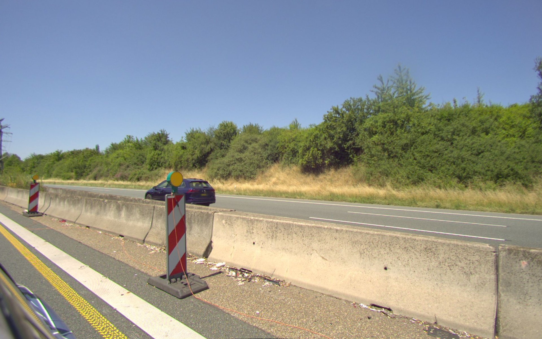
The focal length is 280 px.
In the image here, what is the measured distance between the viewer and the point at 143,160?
58.5 metres

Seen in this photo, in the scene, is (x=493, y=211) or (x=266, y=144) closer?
(x=493, y=211)

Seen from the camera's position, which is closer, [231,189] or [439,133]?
[231,189]

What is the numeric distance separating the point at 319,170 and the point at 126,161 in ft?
168

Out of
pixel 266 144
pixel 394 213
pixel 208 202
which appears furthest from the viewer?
pixel 266 144

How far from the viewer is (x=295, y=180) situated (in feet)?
100

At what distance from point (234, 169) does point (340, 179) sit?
15100mm

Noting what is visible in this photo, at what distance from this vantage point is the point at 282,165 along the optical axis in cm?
3409

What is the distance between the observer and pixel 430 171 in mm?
20788

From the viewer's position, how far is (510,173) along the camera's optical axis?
18520 millimetres

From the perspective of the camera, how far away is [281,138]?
116 ft

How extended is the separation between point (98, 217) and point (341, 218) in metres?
8.50

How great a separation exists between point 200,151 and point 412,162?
1266 inches

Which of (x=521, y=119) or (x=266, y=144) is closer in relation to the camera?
(x=521, y=119)

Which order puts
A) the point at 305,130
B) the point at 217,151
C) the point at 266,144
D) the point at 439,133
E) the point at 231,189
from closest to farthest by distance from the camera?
the point at 231,189 → the point at 439,133 → the point at 305,130 → the point at 266,144 → the point at 217,151

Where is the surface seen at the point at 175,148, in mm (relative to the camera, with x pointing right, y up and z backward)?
(-16950, 3582, -52318)

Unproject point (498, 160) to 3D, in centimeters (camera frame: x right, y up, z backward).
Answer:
(1581, 51, -1924)

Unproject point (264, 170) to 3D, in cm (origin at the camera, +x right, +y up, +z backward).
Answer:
(-29, -22, -3478)

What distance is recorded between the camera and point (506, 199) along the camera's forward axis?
1600cm

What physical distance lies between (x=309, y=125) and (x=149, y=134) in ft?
157

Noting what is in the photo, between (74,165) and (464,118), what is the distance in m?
86.3

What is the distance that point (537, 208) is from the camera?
47.7 feet

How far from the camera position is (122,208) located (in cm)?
712
